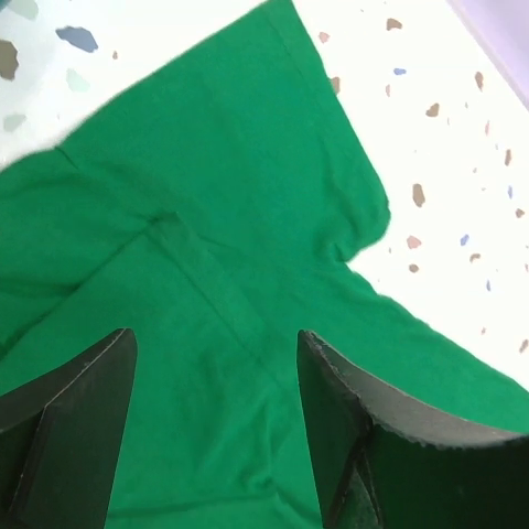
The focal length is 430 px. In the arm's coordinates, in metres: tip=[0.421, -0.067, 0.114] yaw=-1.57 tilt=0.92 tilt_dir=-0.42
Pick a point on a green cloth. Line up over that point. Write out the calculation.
Green cloth: at (198, 219)
Where the gripper would land: (137, 307)
Error right in the picture ≈ 0.036 m
Error up in the picture ≈ 0.049 m
Picture right, in the arm's axes = (cos(yaw), sin(yaw)) = (cos(-1.57), sin(-1.57)) = (0.001, -1.000)
Picture up, in the arm's axes = (-sin(yaw), cos(yaw)) = (1.000, 0.001)
Move = error right × picture right + error up × picture up = 0.036 × (0.001, -1.000) + 0.049 × (1.000, 0.001) = (0.049, -0.036) m
Target = tip + move = (0.421, -0.067) + (0.049, -0.036) = (0.470, -0.103) m
Length of the move = √(0.049² + (-0.036)²) = 0.061 m
Lined up before moving (within 0.02 m)? 0.061 ≥ 0.02, so no
